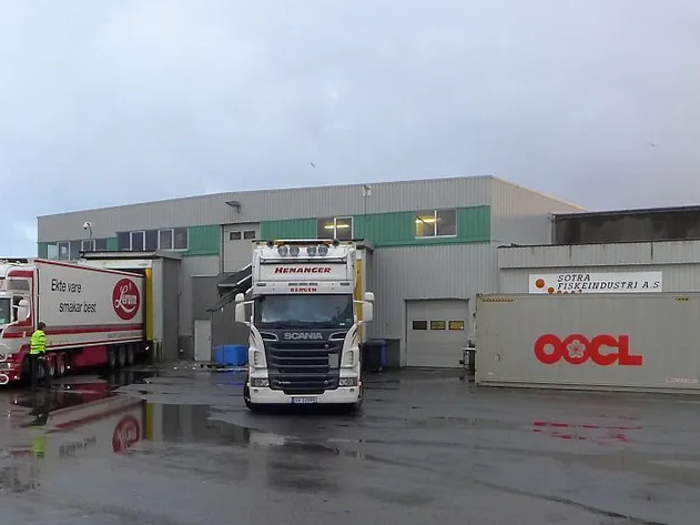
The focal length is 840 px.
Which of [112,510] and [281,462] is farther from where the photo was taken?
[281,462]

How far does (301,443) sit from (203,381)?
12.8 metres

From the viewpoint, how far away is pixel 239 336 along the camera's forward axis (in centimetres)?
3282

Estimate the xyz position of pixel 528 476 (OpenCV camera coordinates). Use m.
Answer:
(2.34, 2.81, 11.15)

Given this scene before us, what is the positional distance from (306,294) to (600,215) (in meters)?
20.1

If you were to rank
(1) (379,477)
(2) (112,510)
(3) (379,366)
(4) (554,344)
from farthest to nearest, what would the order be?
(3) (379,366)
(4) (554,344)
(1) (379,477)
(2) (112,510)

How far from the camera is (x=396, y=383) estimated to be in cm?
2542

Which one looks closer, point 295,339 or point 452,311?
point 295,339

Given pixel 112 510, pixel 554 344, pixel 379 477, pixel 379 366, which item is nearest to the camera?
pixel 112 510

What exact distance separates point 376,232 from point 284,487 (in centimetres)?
2322

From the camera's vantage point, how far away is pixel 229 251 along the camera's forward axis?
36.0m

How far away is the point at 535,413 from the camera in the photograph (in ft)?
59.6

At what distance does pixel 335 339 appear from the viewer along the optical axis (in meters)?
16.8

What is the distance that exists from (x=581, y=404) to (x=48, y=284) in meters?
15.3

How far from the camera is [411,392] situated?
74.2ft

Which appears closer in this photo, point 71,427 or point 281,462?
point 281,462

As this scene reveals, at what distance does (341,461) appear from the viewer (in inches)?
472

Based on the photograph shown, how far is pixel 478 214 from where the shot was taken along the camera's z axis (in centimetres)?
3088

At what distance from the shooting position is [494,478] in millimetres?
10944

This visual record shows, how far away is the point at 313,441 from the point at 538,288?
17.2 meters

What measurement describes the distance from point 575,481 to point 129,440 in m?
7.17

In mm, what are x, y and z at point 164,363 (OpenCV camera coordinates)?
(-7606, 4145, 34252)

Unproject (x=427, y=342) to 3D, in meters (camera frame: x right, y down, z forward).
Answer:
(2.90, 3.00, 31.70)
